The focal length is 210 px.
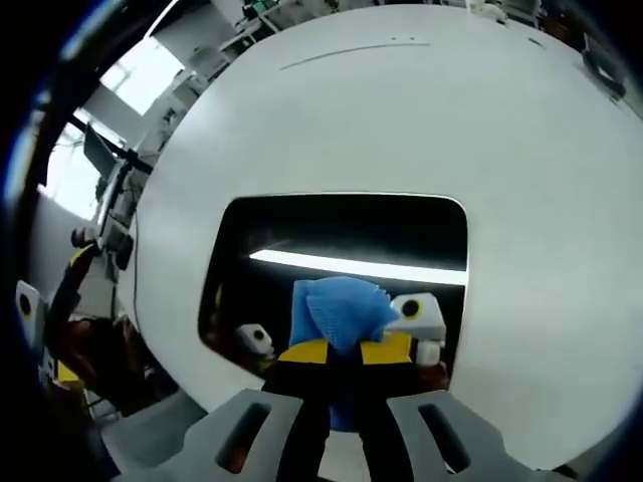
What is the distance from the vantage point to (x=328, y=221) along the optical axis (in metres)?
0.161

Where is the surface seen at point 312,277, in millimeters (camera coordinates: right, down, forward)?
(-15, 24, 151)

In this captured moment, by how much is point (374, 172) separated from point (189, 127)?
0.570 meters

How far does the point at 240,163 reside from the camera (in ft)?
0.781

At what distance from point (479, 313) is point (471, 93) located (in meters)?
0.232

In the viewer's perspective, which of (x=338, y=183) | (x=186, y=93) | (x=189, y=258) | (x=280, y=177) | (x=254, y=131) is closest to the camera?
(x=338, y=183)

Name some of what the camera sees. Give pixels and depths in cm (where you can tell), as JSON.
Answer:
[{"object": "mirror", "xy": [342, 236]}, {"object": "blue cloth", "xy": [337, 311], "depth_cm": 10.5}]

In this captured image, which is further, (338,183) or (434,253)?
(338,183)

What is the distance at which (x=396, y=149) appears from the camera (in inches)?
6.52

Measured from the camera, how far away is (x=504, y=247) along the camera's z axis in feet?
0.372

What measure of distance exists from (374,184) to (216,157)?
0.256 m

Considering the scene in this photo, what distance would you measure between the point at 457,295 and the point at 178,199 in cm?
39.9

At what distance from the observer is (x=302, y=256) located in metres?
0.159

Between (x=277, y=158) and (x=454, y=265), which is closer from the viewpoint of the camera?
(x=454, y=265)

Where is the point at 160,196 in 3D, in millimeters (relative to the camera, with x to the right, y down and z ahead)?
(-376, -105, 336)

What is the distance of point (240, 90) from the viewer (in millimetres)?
356

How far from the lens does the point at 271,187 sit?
201 mm

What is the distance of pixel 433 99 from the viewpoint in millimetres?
170
